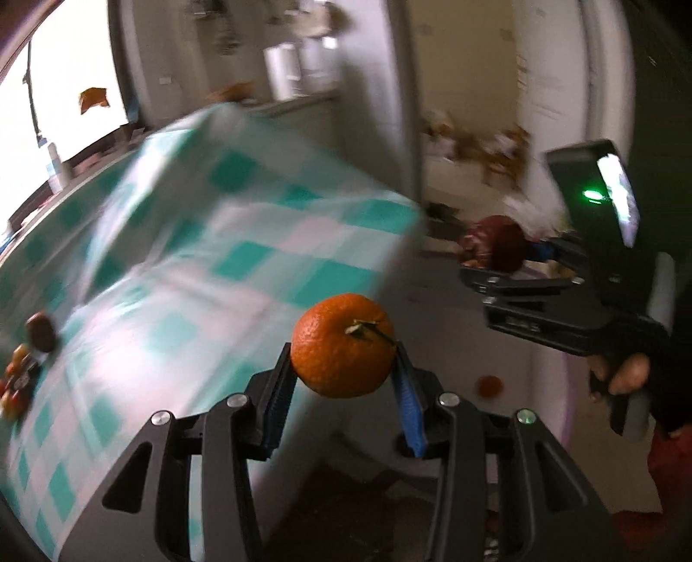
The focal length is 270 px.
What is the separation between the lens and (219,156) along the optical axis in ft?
1.031

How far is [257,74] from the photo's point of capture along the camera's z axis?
985 mm

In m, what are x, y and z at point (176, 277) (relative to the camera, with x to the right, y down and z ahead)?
(-0.191, -0.008, 0.259)

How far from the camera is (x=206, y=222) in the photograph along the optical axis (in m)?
0.307

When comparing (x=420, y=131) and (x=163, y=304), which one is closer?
(x=163, y=304)

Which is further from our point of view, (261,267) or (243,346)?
(261,267)

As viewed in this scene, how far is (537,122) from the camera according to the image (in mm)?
1302

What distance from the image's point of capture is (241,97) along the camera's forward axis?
0.829 m

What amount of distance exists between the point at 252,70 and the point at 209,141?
112.2 centimetres

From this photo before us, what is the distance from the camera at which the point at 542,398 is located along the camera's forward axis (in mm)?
289

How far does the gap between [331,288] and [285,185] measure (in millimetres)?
191

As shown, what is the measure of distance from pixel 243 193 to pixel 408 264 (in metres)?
0.232

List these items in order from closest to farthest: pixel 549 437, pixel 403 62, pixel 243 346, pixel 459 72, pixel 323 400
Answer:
pixel 549 437 → pixel 323 400 → pixel 243 346 → pixel 403 62 → pixel 459 72

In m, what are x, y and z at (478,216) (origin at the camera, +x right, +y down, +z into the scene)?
(0.839, -0.427, 1.495)

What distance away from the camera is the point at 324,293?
0.679ft

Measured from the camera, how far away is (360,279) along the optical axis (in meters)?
0.213

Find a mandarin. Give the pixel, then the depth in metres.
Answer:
[344, 345], 0.095 metres
